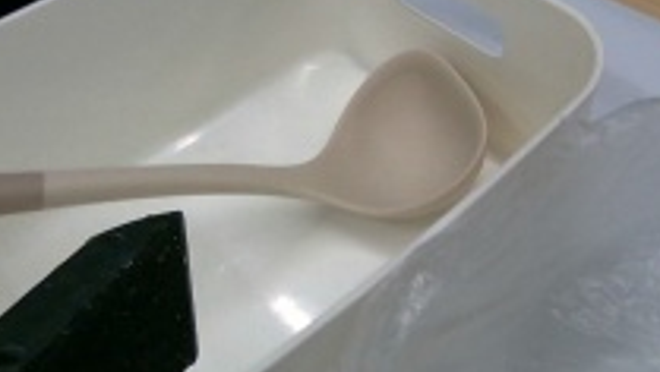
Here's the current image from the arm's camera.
<question>Is the point at (563, 118) in front of the point at (604, 275), as seen from the camera? Reply YES or NO.</question>
<answer>YES</answer>
<question>Is the point at (522, 335) in front of the point at (254, 162), as seen from the camera? Reply YES or NO.</question>
<answer>YES</answer>
<question>Is the point at (399, 48) in front of the point at (462, 152), as seen from the camera? Reply YES or NO.</question>
<answer>NO</answer>
